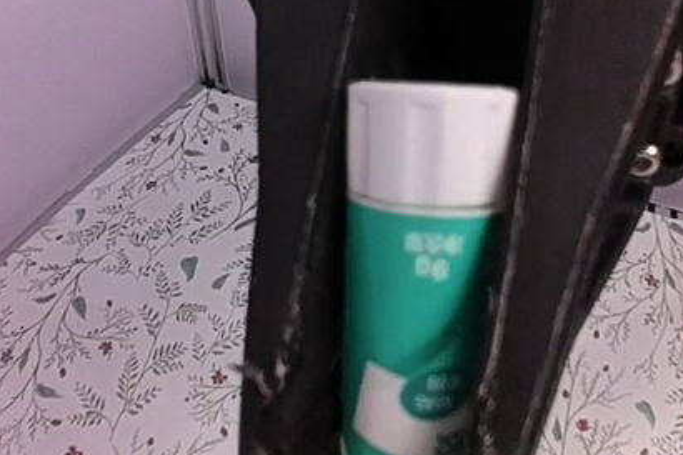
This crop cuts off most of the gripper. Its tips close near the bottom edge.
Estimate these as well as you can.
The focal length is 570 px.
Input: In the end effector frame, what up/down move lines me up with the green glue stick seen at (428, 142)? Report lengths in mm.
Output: 65 mm up
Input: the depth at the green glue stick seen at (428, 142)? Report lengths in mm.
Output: Roughly 55 mm
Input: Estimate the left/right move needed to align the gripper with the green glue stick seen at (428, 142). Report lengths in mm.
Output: 2 mm to the right
